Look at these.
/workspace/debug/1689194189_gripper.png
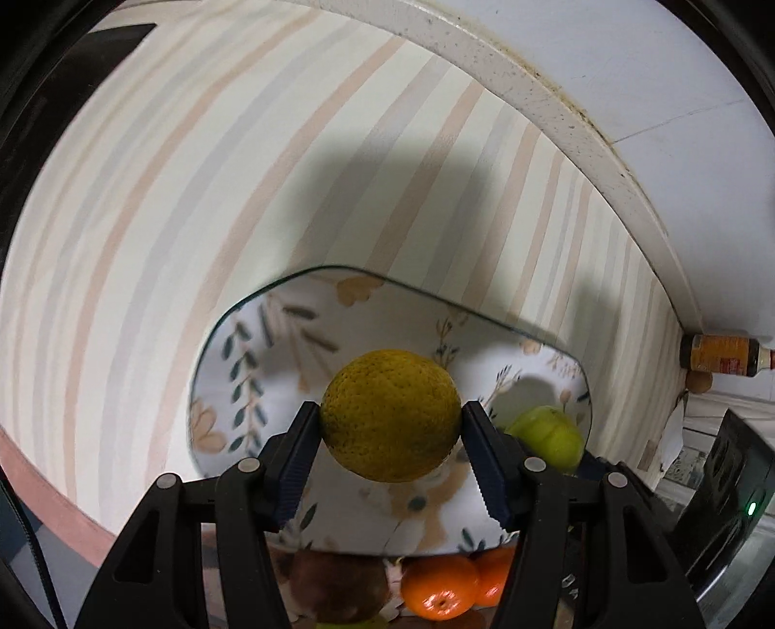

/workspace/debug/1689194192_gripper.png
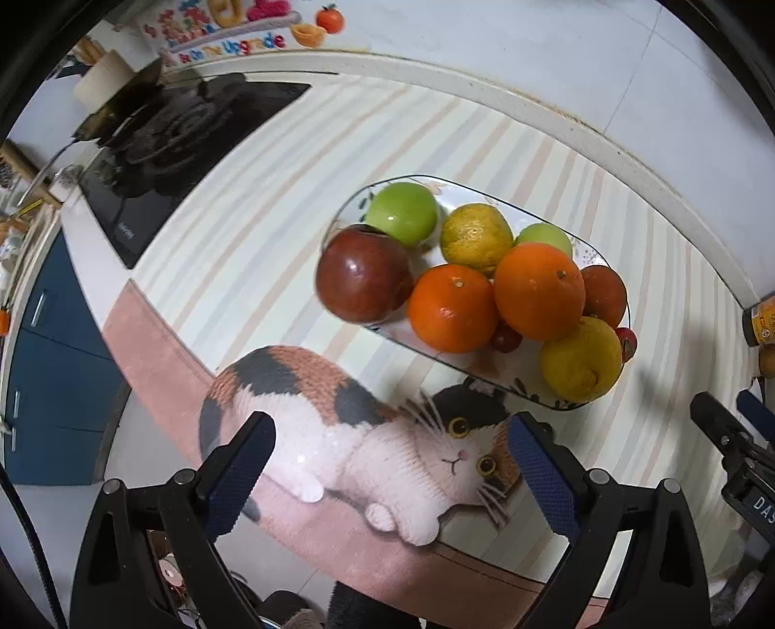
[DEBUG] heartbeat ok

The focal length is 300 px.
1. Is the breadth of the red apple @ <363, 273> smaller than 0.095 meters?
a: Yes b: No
a
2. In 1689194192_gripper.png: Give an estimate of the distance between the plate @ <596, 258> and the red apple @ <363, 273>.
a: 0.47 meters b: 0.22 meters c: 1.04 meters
b
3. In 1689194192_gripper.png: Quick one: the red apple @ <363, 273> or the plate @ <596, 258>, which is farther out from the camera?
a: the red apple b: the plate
b
